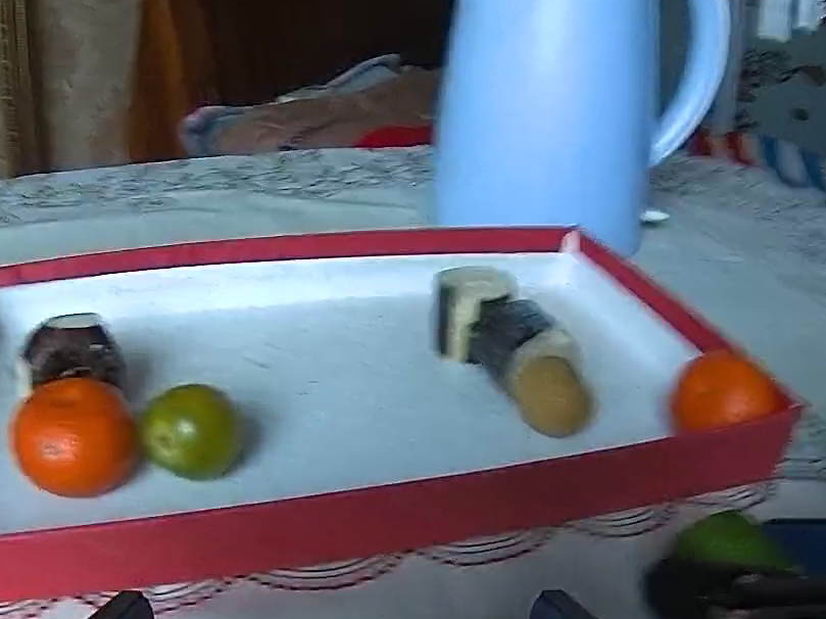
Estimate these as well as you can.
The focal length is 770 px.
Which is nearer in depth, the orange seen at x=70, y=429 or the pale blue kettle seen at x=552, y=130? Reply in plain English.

Looking at the orange seen at x=70, y=429 and the pale blue kettle seen at x=552, y=130, the camera sits closer to the orange.

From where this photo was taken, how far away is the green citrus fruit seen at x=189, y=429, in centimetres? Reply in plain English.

The green citrus fruit seen at x=189, y=429 sits 24.5 centimetres from the camera.

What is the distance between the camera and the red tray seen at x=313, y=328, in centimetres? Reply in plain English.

The camera sees the red tray seen at x=313, y=328 at a depth of 35.8 centimetres.

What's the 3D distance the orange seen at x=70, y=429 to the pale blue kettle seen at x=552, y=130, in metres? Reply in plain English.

Measured point to point, the orange seen at x=70, y=429 and the pale blue kettle seen at x=552, y=130 are 0.344 metres apart.

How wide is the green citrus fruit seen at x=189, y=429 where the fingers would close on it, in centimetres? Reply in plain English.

Side to side, the width of the green citrus fruit seen at x=189, y=429 is about 3.4 centimetres.

